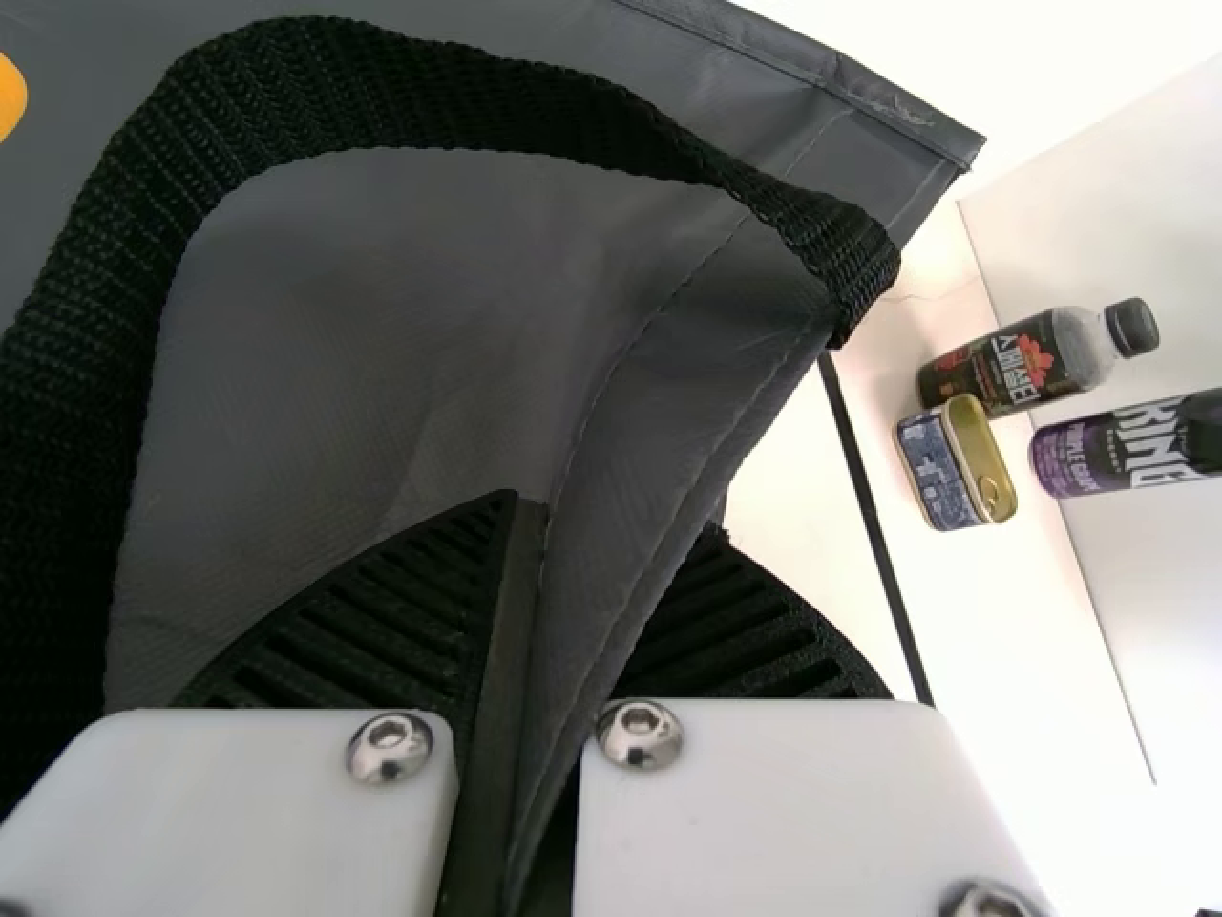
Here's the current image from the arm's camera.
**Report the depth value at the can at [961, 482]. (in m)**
0.540 m

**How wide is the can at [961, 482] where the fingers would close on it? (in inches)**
2.7 in

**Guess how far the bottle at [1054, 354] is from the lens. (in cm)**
52.3 cm

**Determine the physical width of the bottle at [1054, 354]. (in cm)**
6.2 cm

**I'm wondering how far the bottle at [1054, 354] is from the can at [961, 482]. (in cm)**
11.0 cm

